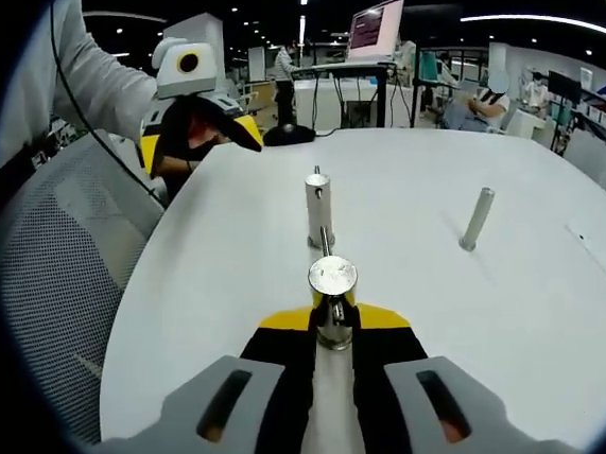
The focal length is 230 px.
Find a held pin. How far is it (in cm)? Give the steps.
Location: (332, 275)
Opposite edges: (311, 287), (354, 290)
Size in pixels = √((354 - 311)² + (290 - 287)²) = 43 px
Real size ≈ 1.8 cm
Depth = focal length · real size / size in pixels = 230 · 1.8 / 43 = 9.6 cm
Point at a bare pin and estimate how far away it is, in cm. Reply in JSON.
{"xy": [477, 220], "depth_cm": 16.9}
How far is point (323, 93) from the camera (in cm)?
173.2
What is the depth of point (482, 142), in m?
0.486
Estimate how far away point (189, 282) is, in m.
0.162
